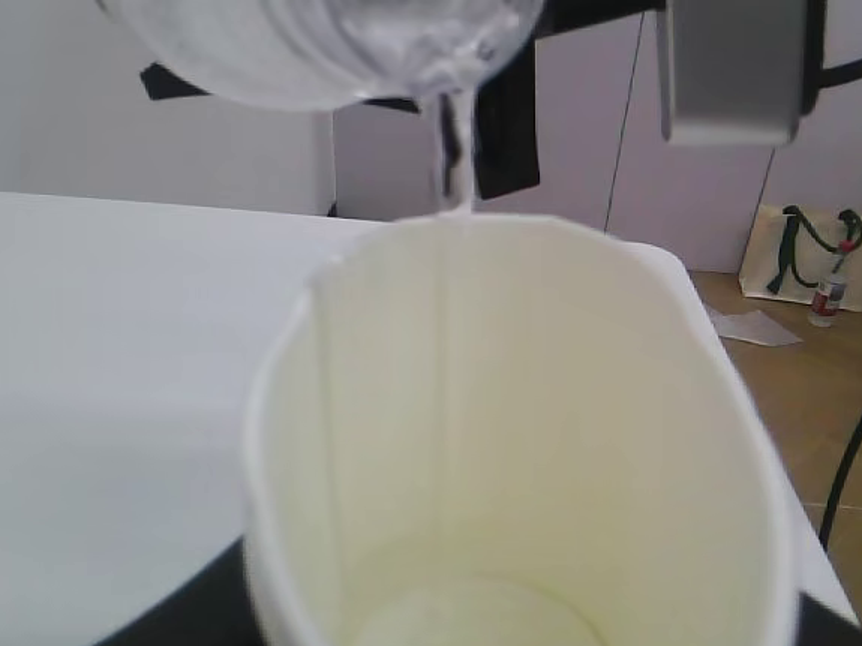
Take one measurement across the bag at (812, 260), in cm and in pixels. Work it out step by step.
Actual size ≈ 24.4 cm
Edges: (807, 303), (819, 214)
Size in pixels = √((819 - 807)² + (303 - 214)²) = 90 px
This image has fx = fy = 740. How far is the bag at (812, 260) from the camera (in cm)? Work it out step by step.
Depth = focal length × actual size / size in pixels = 740 × 24.4 / 90 = 200.6 cm
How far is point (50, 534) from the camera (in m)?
0.246
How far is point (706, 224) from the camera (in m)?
2.046
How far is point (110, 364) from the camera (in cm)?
33.0
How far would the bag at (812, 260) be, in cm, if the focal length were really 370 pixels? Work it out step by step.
Depth = focal length × actual size / size in pixels = 370 × 24.4 / 90 = 100.3 cm
